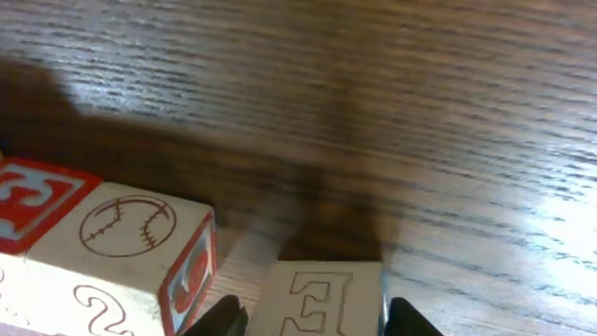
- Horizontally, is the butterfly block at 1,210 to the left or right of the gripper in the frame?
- Left
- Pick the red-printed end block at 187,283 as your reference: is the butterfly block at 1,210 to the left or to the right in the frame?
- Left
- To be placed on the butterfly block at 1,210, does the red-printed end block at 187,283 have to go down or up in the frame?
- Up
